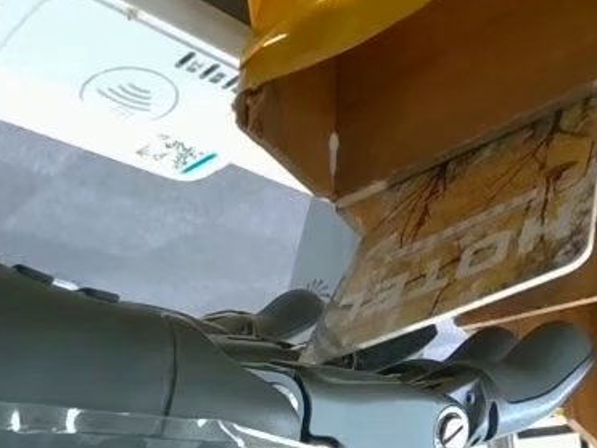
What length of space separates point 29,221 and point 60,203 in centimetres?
22.7

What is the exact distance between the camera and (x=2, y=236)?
276.8 centimetres

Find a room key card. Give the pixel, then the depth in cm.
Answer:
(465, 226), 11.5 cm

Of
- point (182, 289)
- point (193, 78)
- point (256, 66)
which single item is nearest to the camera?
point (256, 66)

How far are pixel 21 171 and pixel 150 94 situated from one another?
2176mm

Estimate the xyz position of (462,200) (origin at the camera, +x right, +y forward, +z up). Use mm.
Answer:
(30, 124, 4)

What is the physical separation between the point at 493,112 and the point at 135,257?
9.356 ft

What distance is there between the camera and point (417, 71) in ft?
0.498

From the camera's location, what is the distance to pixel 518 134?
0.129 metres

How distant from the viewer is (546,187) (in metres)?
0.106

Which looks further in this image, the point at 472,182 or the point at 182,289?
the point at 182,289

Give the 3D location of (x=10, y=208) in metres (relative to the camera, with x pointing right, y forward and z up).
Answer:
(-0.986, 2.524, 0.058)

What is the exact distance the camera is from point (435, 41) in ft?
0.491

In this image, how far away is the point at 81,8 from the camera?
0.597 feet

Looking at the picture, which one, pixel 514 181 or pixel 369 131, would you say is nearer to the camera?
pixel 514 181

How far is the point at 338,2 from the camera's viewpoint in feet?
0.438

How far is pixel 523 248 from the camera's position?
0.097 meters

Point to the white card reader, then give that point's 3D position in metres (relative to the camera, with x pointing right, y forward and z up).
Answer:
[76, 79], at (-0.065, 0.211, 0.043)

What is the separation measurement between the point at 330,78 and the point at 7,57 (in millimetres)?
95
